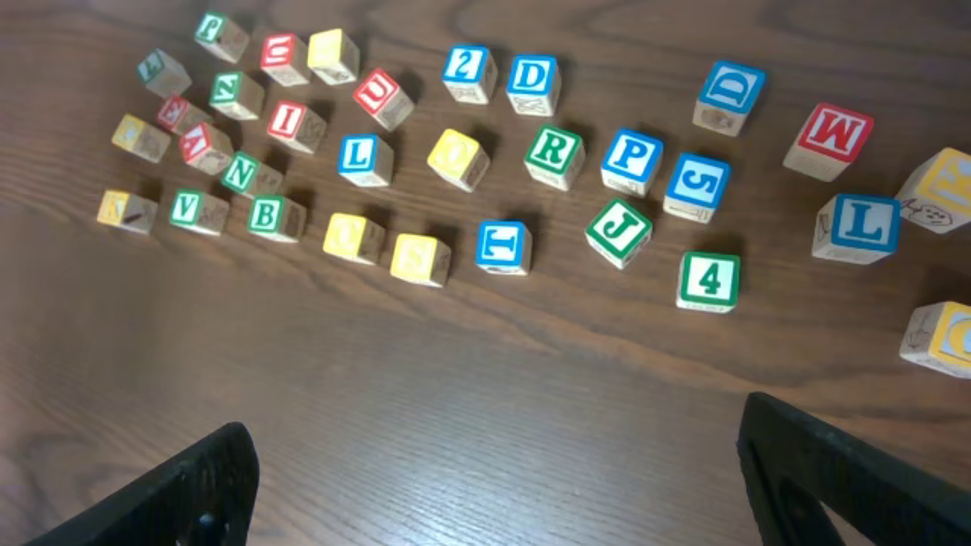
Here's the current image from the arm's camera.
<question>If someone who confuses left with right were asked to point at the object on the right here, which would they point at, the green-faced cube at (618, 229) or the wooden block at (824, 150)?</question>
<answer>the green-faced cube</answer>
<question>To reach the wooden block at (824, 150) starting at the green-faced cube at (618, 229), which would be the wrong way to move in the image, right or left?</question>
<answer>left</answer>
